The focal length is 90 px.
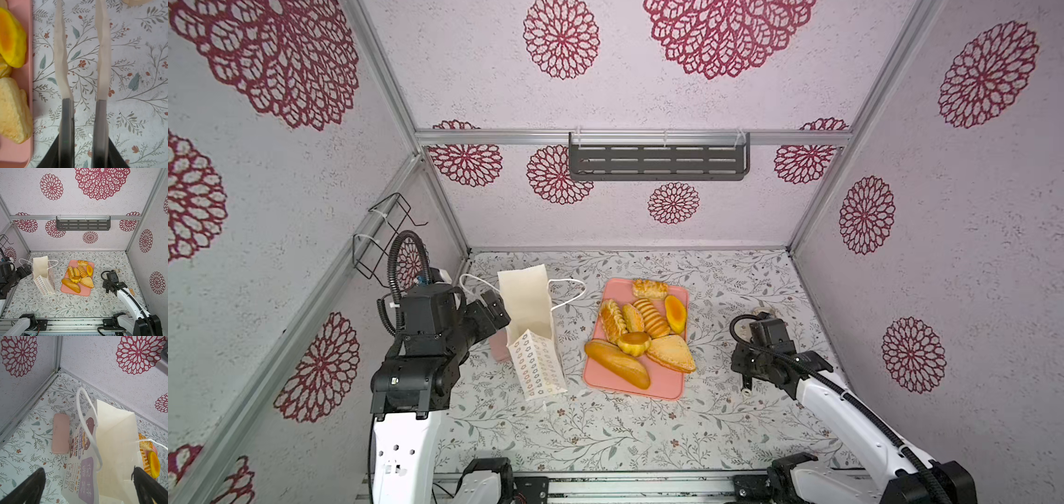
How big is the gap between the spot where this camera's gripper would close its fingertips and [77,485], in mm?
166

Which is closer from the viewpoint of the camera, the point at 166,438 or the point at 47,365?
the point at 47,365

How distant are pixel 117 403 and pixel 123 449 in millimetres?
465

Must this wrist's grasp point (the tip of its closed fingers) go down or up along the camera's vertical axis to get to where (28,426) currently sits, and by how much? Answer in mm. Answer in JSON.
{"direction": "up", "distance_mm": 24}

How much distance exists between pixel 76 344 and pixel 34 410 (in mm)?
386

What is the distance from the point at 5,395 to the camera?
0.372 metres

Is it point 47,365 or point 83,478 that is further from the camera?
point 47,365

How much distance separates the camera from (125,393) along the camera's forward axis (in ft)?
2.018

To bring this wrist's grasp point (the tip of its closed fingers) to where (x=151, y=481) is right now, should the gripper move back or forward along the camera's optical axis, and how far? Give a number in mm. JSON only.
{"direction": "back", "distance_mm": 28}

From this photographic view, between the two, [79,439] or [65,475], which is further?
[65,475]

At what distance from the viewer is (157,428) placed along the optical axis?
26.18 inches

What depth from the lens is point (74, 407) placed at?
0.517 meters

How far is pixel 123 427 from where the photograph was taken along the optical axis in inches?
10.10

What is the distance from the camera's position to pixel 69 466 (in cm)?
35.1

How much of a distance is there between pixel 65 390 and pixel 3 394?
0.270 meters

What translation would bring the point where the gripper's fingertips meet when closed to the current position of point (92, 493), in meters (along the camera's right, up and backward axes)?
(0.008, -0.063, -0.060)

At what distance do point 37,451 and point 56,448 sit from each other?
0.074 meters

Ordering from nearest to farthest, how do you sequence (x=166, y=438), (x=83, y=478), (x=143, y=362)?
(x=83, y=478)
(x=143, y=362)
(x=166, y=438)

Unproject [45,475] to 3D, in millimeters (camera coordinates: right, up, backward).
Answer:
(-138, -190, -356)

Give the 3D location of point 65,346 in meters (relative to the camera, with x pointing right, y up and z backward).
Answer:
(-0.100, 0.384, -0.529)

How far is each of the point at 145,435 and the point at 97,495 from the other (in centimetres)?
60.1

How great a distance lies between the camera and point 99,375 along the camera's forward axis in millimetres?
586

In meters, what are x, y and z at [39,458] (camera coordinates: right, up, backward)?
(-0.168, -0.136, -0.372)

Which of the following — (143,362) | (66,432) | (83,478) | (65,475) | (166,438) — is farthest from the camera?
(166,438)

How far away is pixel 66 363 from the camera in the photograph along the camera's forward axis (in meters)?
0.608

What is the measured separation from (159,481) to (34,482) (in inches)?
26.09

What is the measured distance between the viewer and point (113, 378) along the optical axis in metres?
0.568
